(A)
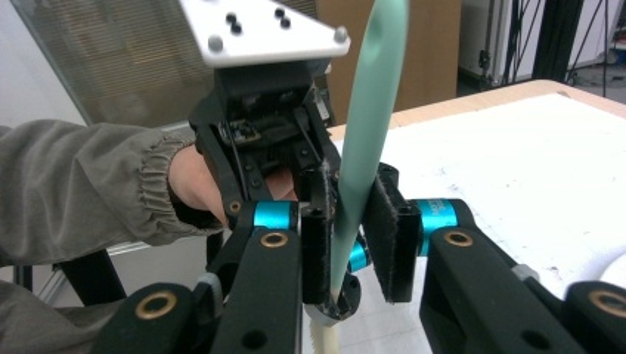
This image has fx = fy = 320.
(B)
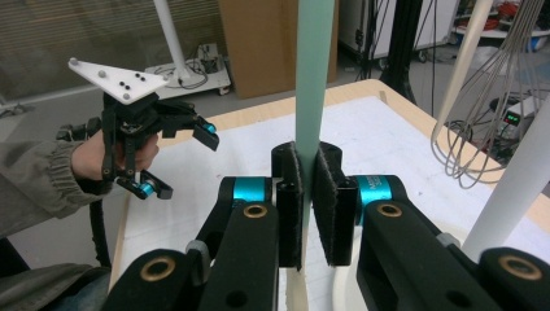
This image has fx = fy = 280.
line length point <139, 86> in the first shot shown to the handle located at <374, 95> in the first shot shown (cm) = 276.1
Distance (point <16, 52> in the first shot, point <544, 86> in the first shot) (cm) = 281.4
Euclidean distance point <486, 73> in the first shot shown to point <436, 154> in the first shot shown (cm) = 186.4
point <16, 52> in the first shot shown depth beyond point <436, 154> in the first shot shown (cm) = 161.6
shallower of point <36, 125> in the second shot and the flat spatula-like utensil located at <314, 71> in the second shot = flat spatula-like utensil located at <314, 71> in the second shot
